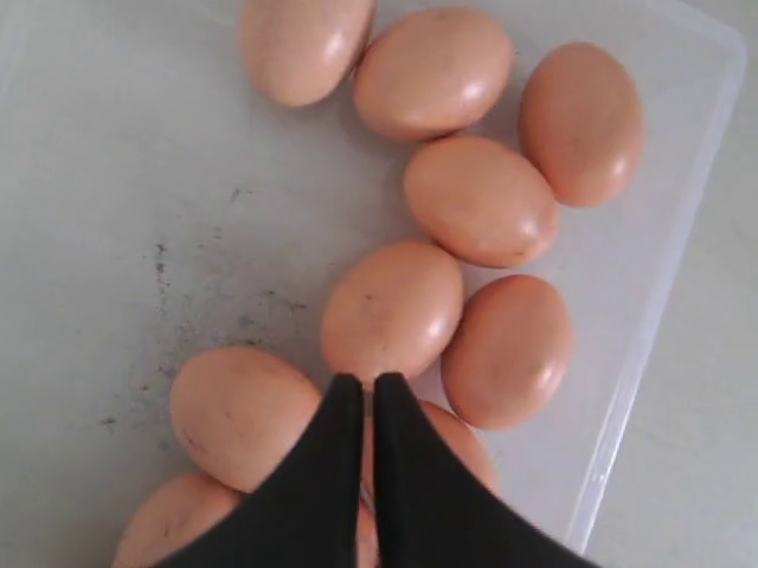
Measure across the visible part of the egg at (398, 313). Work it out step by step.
Real span ≈ 4.3 cm
Edge pixels: (333, 289), (452, 333)
Span in the image = √((452 − 333)² + (333 − 289)²) = 127 px
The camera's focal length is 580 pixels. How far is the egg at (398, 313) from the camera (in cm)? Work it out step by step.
Depth = focal length × real span ÷ span in the image = 580 × 4.3 ÷ 127 = 19.6 cm
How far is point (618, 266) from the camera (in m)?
0.255
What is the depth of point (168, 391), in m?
0.224
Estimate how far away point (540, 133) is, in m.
0.209
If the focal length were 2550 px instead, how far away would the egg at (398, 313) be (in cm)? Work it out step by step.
Depth = focal length × real span ÷ span in the image = 2550 × 4.3 ÷ 127 = 86.3 cm
